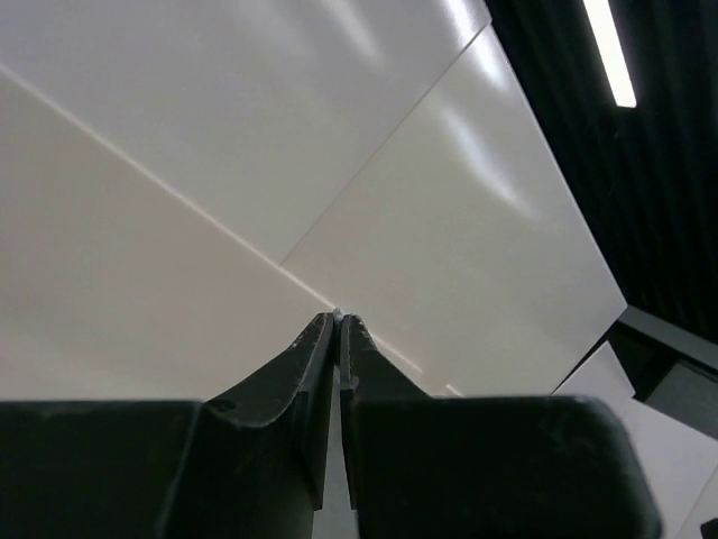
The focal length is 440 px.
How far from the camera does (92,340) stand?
732mm

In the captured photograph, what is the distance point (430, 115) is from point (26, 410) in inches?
35.18

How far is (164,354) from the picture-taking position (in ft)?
2.625

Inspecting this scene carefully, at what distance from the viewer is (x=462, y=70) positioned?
839mm

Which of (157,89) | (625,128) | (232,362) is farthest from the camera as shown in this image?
(625,128)

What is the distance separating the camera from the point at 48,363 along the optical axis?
715 millimetres

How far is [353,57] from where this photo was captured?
73.8cm

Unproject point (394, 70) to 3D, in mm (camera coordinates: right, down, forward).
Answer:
(78, -368, 780)

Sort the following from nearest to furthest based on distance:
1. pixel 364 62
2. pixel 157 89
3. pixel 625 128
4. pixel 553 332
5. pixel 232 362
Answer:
pixel 157 89
pixel 364 62
pixel 232 362
pixel 553 332
pixel 625 128

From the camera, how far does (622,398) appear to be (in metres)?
1.371

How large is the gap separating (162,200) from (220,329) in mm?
267

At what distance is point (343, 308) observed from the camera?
946 mm

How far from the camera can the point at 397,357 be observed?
106.0 cm

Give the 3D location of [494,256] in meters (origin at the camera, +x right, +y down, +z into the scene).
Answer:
(0.356, -0.047, 1.083)

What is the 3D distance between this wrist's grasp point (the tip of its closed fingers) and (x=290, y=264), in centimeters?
70.6

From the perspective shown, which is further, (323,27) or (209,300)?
(209,300)

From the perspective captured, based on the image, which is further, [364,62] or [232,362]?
[232,362]

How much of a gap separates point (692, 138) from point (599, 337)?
33.20 inches

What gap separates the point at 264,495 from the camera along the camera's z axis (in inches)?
2.25

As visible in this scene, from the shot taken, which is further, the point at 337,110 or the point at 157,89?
the point at 337,110

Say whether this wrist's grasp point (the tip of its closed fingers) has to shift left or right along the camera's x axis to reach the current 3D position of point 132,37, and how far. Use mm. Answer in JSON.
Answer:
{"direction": "left", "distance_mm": 293}

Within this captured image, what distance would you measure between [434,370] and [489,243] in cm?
35.6

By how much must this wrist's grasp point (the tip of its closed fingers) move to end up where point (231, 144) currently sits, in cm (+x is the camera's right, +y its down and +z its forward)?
(-18.8, -23.0, 55.8)

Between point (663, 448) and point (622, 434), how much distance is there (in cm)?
164.8

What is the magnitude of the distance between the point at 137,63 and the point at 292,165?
27.5 cm

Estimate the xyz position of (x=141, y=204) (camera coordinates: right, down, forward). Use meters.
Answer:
(-0.328, -0.111, 0.683)

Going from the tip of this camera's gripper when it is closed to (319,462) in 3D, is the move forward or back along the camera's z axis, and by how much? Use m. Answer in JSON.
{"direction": "back", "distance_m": 0.046}
